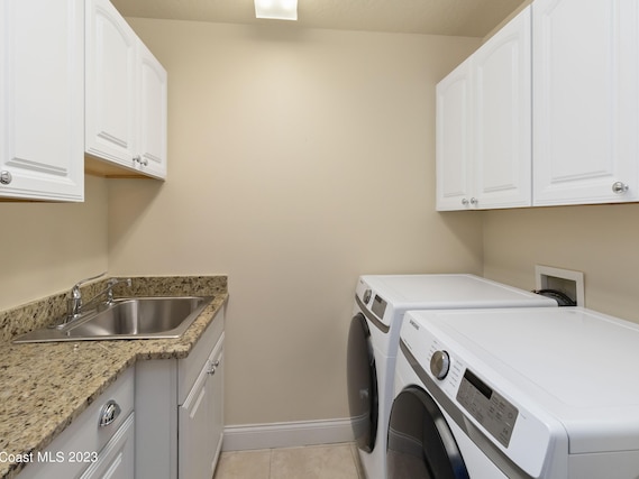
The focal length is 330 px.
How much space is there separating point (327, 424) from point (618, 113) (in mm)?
2009

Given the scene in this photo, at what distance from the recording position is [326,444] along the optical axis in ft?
6.58

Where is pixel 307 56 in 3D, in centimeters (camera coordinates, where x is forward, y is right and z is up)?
(199, -8, 111)

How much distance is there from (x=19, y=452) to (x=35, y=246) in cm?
103

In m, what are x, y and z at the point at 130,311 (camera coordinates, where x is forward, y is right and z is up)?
(1.77, -1.03, -0.39)

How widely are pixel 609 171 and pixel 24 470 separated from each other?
5.09 ft

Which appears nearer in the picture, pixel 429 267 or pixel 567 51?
pixel 567 51

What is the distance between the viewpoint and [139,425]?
110 centimetres

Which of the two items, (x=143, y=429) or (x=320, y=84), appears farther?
(x=320, y=84)

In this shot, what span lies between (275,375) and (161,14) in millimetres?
2205

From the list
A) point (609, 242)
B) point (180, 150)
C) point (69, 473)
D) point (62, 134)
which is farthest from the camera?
point (180, 150)

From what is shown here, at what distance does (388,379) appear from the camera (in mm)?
1228

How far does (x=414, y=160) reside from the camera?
2.10m

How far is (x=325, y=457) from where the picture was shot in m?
1.90

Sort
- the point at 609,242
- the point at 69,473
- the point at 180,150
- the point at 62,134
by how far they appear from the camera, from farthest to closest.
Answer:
the point at 180,150, the point at 609,242, the point at 62,134, the point at 69,473

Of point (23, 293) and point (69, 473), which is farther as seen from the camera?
point (23, 293)

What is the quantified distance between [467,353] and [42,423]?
970 millimetres

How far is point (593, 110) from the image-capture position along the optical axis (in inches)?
38.5

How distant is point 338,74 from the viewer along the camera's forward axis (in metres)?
2.02

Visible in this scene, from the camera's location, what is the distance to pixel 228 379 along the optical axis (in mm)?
1975

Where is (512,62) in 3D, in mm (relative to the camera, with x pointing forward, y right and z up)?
(1327, 772, 710)

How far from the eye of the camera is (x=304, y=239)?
2014 millimetres

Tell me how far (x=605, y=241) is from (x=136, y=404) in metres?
1.82
